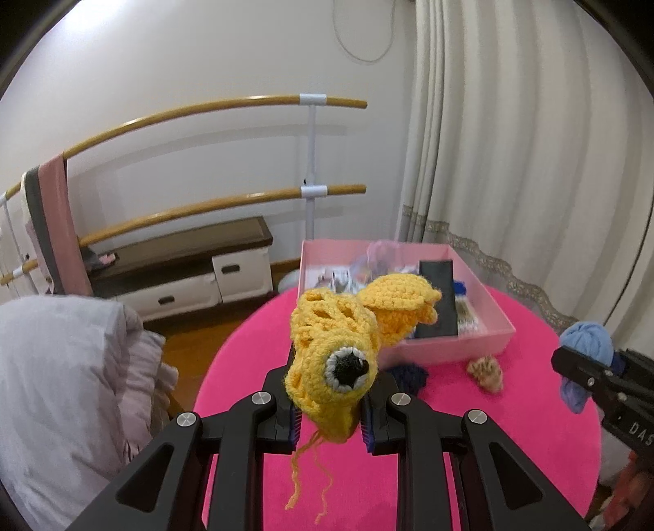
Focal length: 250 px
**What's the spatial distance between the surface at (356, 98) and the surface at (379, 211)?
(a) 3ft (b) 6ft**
a

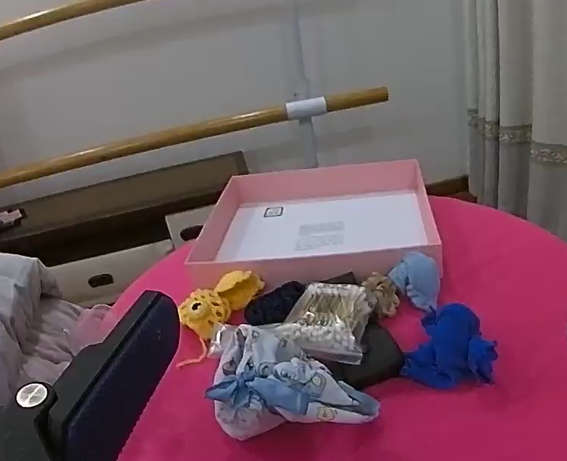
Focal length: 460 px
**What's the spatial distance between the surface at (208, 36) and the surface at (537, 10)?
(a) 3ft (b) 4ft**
b

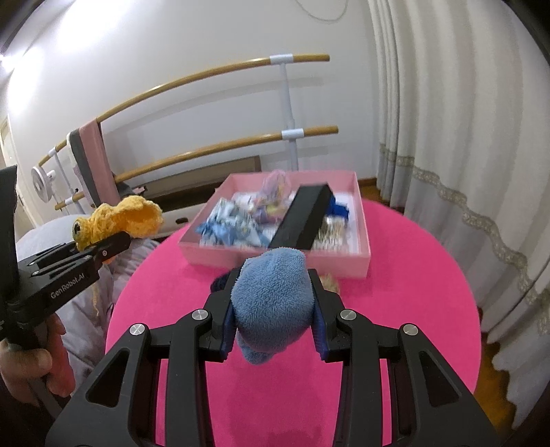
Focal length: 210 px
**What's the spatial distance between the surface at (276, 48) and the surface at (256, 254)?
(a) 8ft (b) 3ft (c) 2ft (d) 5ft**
d

